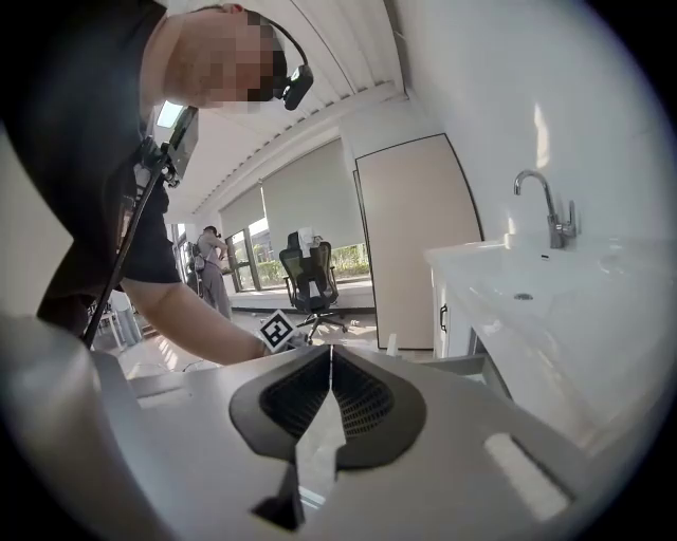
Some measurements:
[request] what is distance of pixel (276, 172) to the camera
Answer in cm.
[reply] Depth: 260.3 centimetres.
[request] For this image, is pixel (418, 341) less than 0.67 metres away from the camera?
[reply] no
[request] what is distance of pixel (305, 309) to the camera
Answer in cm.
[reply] Roughly 167.6 centimetres.
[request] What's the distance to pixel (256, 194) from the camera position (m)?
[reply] That's 2.902 metres.
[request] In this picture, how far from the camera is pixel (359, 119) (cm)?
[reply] Close to 168.4 centimetres.
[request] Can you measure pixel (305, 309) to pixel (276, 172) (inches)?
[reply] Straight line: 98.1 inches.
